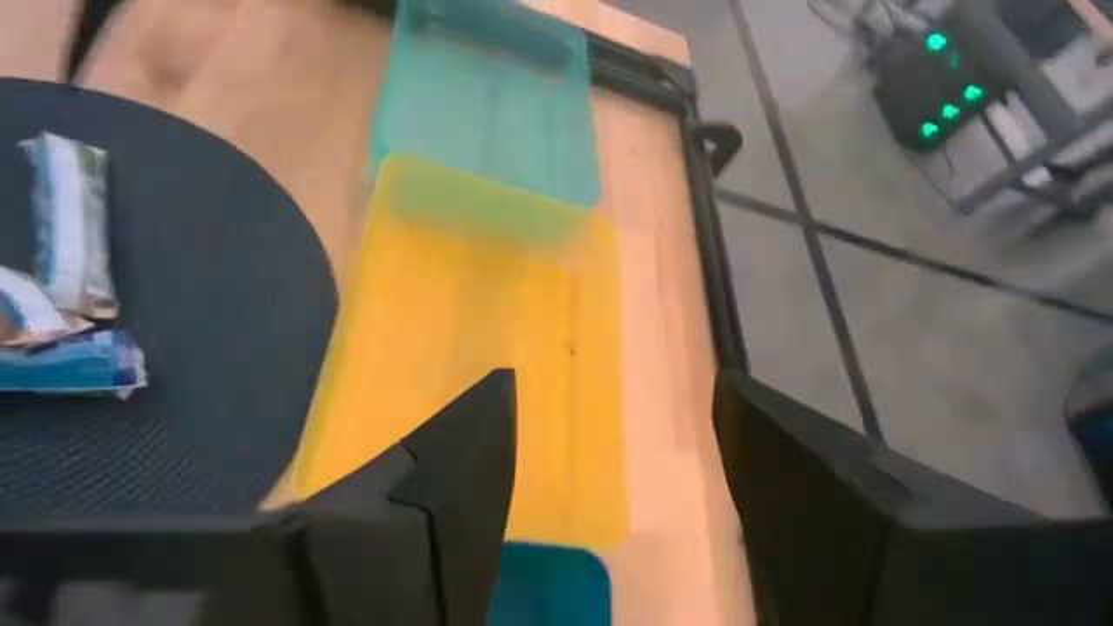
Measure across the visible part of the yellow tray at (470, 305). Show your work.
Physical size ≈ 20.2 cm
Edges: (337, 324), (620, 381)
Apparent size = √((620 - 337)² + (381 - 324)²) = 289 px
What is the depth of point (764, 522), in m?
0.083
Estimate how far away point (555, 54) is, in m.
0.626
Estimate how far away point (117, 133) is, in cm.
40.0
